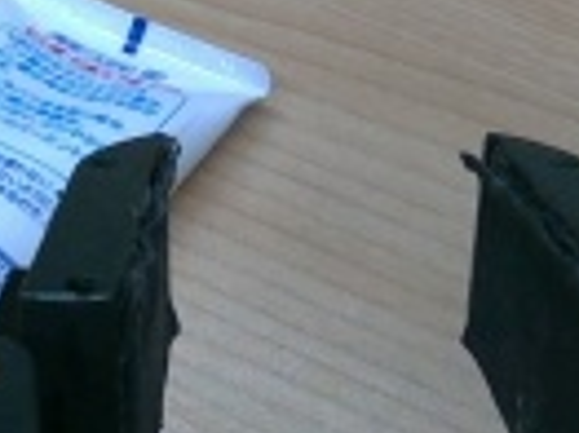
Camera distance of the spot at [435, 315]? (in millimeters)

168 millimeters

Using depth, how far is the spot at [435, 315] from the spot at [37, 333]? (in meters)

0.106 meters

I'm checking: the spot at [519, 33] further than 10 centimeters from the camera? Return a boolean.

true

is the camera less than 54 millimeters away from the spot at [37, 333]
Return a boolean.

false

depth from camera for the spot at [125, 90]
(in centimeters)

17.6 centimeters

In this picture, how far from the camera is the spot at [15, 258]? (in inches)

5.7 inches

